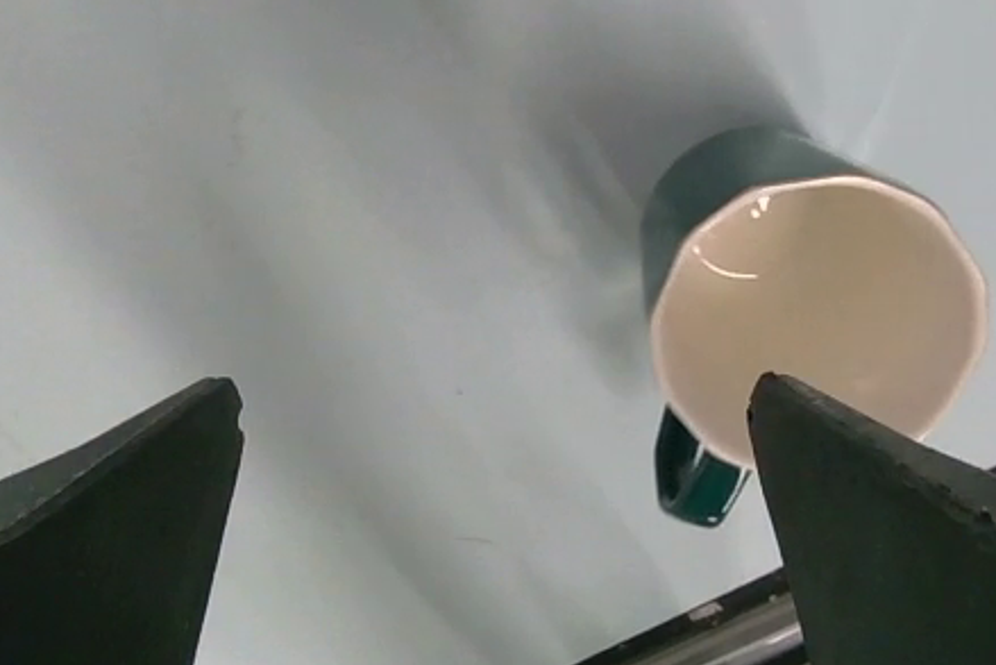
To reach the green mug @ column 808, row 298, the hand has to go right.
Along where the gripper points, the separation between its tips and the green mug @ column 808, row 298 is 9.9 centimeters.
